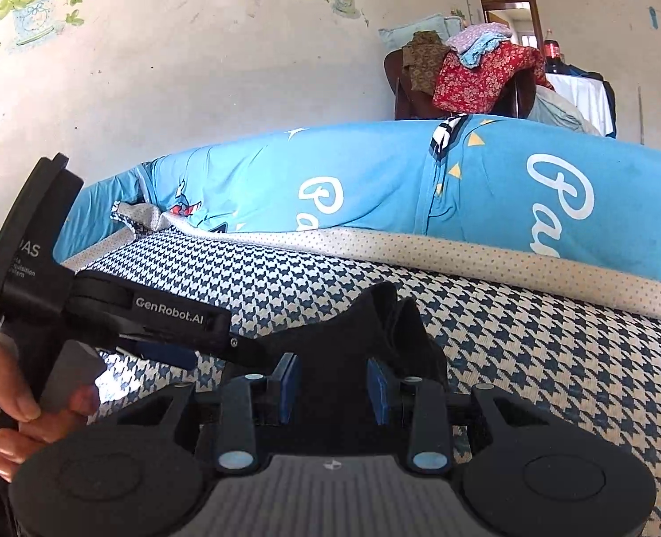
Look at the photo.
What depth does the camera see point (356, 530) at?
approx. 38 millimeters
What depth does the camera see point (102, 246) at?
approx. 666 millimeters
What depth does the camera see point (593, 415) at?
approx. 167 millimeters
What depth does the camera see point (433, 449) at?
approx. 59 millimeters
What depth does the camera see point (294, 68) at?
approx. 1093 millimeters
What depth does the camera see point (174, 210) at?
approx. 714 millimeters
